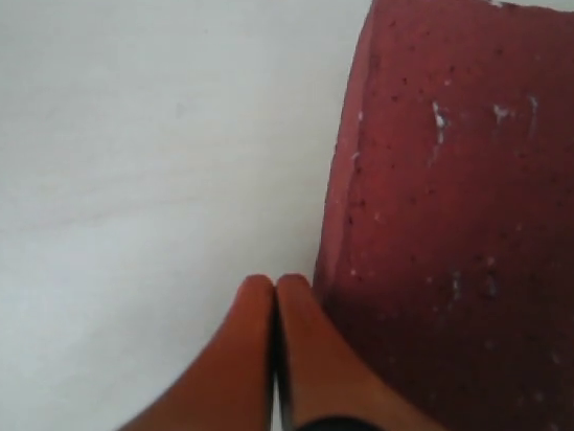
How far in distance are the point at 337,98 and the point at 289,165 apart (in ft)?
0.09

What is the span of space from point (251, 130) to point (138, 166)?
0.122 ft

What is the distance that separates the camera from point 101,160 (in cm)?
15.9

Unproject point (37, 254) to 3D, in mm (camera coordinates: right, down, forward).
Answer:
(-77, 12, 159)

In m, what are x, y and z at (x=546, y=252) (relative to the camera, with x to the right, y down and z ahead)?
(0.054, 0.008, 0.112)

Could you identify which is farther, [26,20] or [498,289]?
[26,20]

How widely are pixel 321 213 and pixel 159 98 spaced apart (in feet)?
0.21

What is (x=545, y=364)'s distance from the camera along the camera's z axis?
0.11 meters

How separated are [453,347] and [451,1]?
3.01 inches

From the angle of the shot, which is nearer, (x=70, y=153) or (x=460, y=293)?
(x=460, y=293)

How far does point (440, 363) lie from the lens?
111 millimetres

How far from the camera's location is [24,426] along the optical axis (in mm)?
159

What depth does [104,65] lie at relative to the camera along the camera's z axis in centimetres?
15.9

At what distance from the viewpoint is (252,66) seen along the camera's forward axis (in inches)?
6.32

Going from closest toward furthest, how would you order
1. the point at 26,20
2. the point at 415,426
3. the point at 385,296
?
the point at 415,426, the point at 385,296, the point at 26,20

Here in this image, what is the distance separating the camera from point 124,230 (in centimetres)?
15.9

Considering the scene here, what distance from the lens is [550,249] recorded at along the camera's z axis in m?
0.11

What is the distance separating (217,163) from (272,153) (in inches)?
0.69

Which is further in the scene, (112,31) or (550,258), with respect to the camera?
(112,31)

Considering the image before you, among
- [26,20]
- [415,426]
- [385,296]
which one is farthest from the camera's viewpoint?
[26,20]

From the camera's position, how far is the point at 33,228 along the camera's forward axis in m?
0.16

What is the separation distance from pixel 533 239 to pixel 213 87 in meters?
0.10

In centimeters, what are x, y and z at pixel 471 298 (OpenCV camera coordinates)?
(3.8, 1.7, 11.1)
